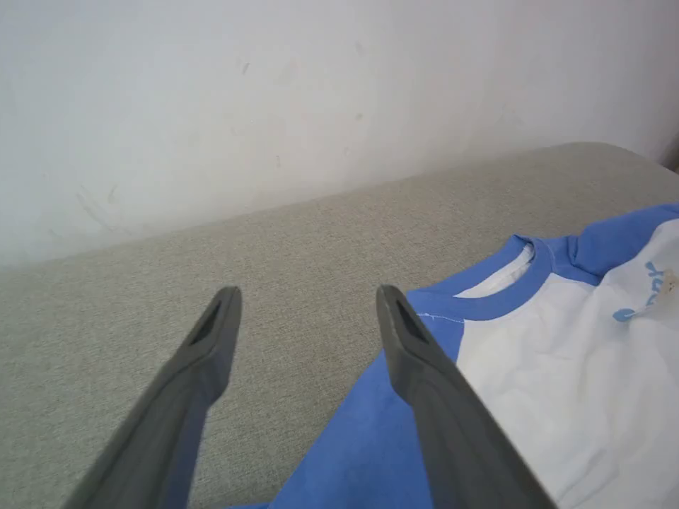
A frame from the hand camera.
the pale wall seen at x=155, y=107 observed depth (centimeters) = 38
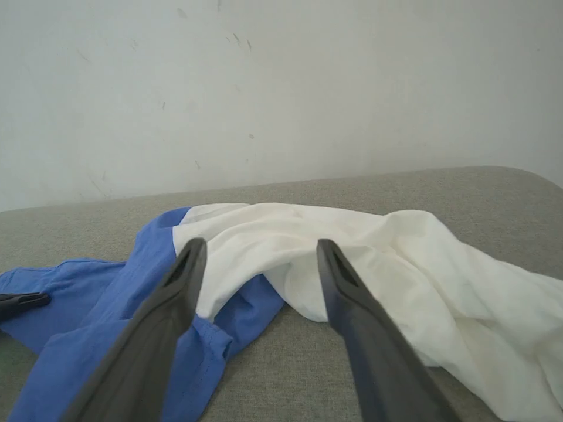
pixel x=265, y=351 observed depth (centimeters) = 22
